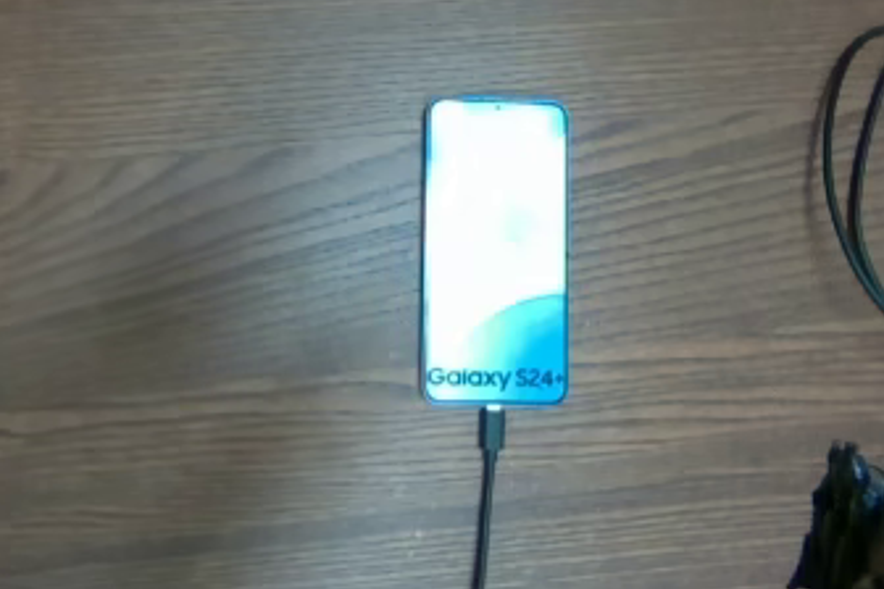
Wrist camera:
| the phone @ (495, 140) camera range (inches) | 17.7 |
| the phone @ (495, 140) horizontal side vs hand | right |
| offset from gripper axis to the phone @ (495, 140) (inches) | right: 3.0, down: 3.6 |
